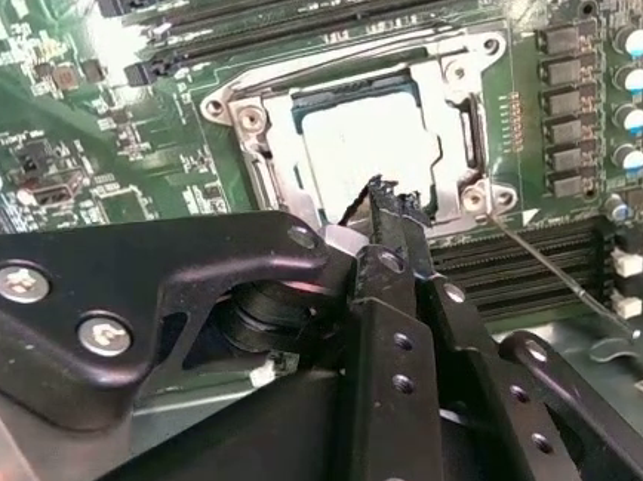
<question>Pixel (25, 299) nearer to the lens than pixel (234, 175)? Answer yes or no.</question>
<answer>Yes</answer>
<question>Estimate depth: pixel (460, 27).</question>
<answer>18.7 cm</answer>
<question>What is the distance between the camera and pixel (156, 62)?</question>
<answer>19.2 cm</answer>
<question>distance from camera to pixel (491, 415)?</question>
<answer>8.5 cm</answer>
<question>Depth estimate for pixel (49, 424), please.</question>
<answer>6.8 cm</answer>
